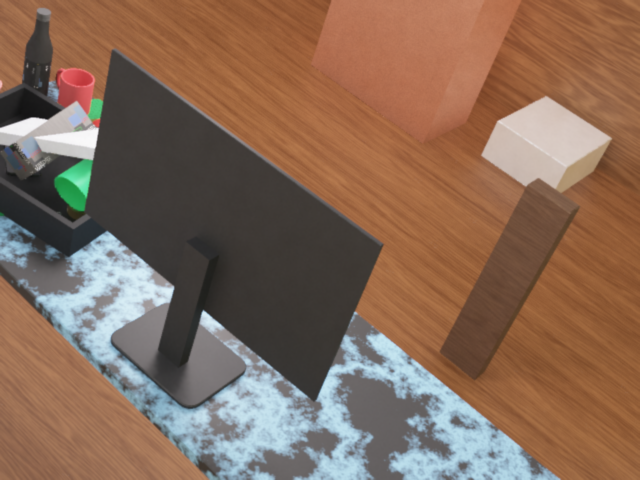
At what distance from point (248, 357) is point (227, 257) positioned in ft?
1.011

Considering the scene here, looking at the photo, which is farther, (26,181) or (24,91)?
(24,91)

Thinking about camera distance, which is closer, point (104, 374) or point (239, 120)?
point (104, 374)

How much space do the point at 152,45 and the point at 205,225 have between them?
2.941 meters

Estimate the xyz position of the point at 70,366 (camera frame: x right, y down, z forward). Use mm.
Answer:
(-738, 374, 2878)

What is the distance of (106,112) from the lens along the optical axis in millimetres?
1673

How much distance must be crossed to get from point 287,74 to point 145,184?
115.40 inches

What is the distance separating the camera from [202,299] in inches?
66.23

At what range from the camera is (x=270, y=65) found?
454.8 centimetres

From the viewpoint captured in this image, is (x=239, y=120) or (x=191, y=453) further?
(x=239, y=120)

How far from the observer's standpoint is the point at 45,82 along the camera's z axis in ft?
7.365

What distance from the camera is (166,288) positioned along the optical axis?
193.8cm

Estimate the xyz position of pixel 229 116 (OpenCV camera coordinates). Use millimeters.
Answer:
(-384, -524, 4125)

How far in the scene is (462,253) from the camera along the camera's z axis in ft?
12.659

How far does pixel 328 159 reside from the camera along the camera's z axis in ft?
13.426

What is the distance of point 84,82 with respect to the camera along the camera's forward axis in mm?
2294

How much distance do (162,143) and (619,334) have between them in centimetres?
261.5
